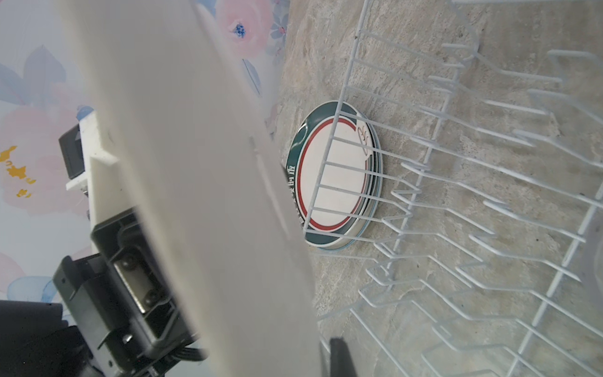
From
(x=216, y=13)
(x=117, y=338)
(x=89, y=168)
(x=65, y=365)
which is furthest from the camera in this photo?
(x=216, y=13)

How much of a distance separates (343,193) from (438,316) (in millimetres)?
196

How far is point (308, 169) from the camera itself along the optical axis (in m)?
0.520

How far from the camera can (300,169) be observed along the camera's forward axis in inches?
20.77

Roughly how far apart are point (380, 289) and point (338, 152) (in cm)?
19.5

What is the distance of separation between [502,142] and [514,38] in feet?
0.312

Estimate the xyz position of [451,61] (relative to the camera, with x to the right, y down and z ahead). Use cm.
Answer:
(16.9, -13.5, 34.1)

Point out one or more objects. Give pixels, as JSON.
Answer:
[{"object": "held white plate", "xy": [187, 143]}]

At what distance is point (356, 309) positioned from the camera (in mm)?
437

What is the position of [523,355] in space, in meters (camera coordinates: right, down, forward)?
(0.192, 0.134, 0.262)

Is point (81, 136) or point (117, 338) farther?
point (81, 136)

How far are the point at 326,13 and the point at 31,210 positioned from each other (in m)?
0.566

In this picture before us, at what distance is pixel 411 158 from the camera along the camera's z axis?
37.6cm

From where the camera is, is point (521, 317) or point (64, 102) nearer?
point (521, 317)

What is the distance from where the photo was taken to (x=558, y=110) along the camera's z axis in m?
0.252

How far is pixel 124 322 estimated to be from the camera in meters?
0.164

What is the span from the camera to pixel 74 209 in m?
0.545

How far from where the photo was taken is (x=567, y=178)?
0.245 m
